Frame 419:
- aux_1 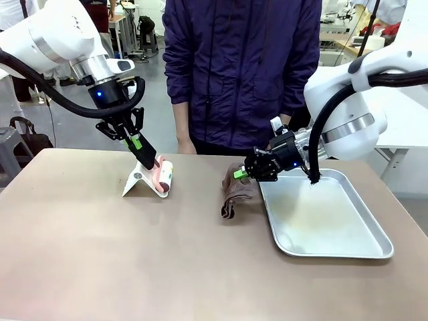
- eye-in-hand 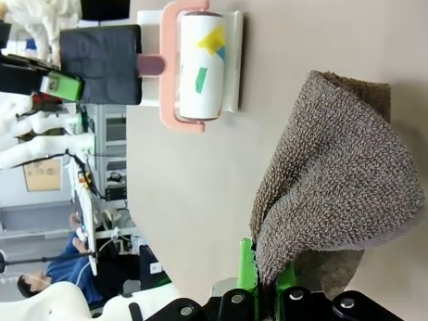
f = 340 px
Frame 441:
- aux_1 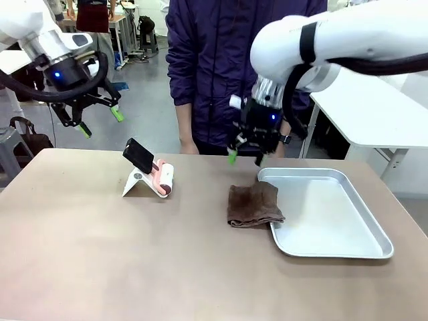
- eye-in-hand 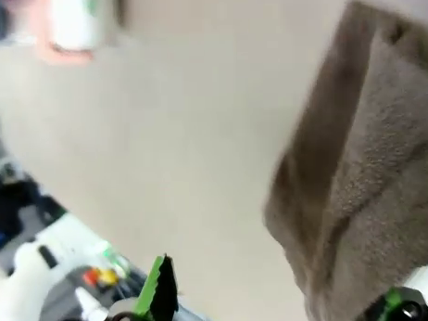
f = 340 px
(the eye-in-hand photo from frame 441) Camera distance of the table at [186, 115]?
Around 0.266m.
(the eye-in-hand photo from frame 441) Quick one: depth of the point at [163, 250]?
Estimated at 0.394m.
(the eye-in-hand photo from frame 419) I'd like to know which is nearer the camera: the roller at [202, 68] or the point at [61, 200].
The nearer one is the roller at [202, 68].
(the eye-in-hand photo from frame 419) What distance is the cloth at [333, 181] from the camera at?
Somewhere near 0.118m.
